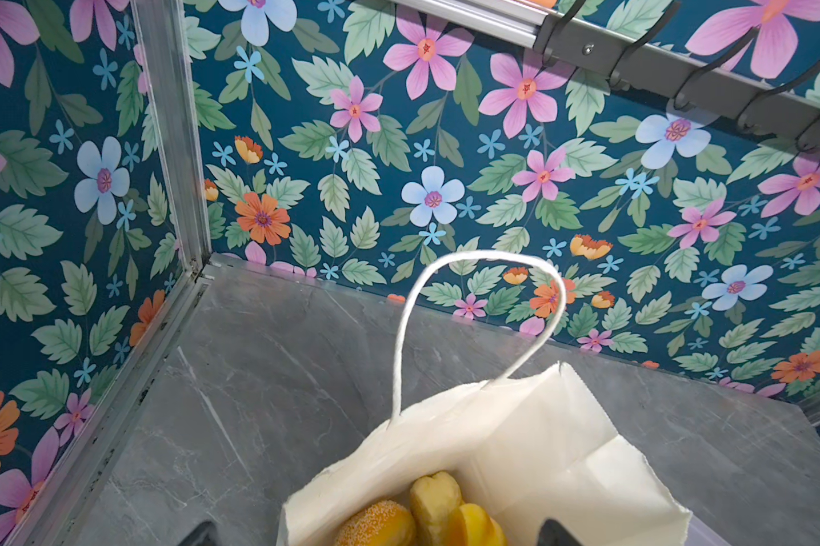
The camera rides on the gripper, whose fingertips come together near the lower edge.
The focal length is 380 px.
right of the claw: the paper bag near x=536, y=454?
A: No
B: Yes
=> B: Yes
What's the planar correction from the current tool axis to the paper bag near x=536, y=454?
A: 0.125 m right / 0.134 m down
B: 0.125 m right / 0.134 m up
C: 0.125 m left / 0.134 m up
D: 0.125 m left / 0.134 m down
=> A: 0.125 m right / 0.134 m down
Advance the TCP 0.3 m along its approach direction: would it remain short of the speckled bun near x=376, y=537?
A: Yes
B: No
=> B: No
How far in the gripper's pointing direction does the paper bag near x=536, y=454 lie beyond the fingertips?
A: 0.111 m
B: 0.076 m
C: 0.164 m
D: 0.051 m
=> C: 0.164 m
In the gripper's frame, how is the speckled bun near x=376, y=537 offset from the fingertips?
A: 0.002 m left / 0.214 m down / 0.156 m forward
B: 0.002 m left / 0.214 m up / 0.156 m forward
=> A: 0.002 m left / 0.214 m down / 0.156 m forward
